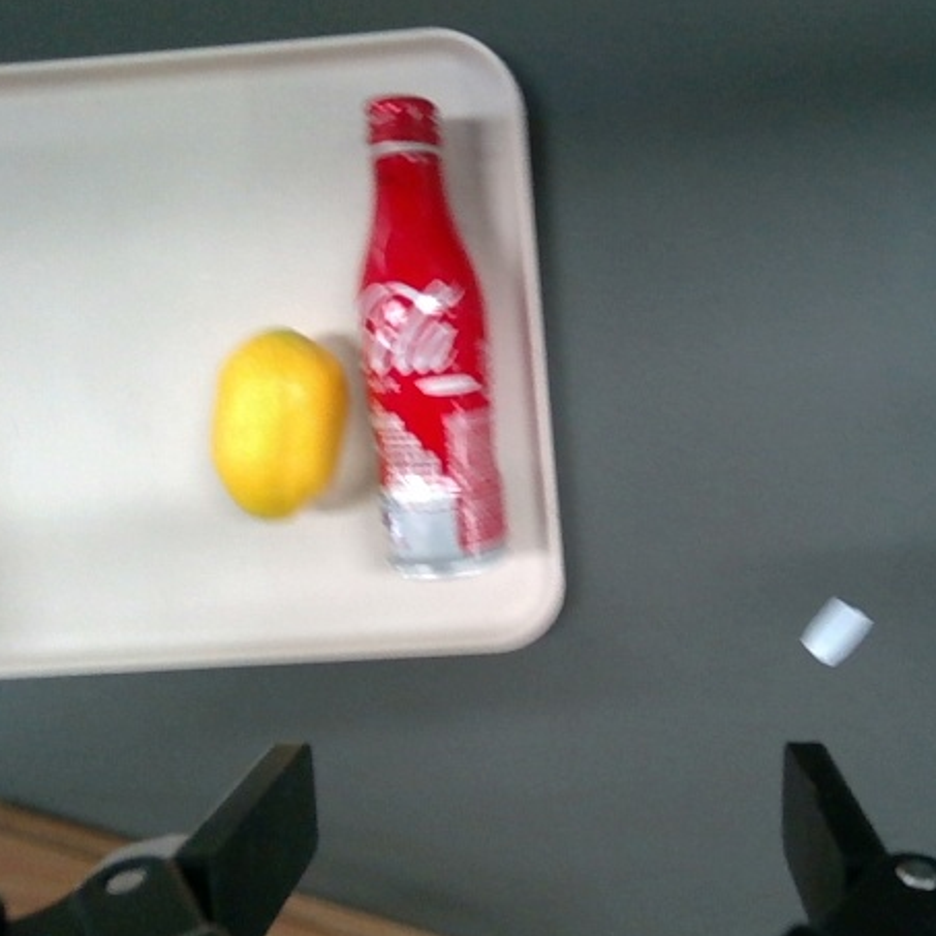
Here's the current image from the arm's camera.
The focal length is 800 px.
Regardless of how they appear in the image, the bigger of the bottle and the lemon is the bottle.
The bottle has a width of 49 millimetres.
Width-wise, the lemon comes in at 51 millimetres.
The lemon located at x=279, y=412 and the tray located at x=133, y=213 are 124 millimetres apart.
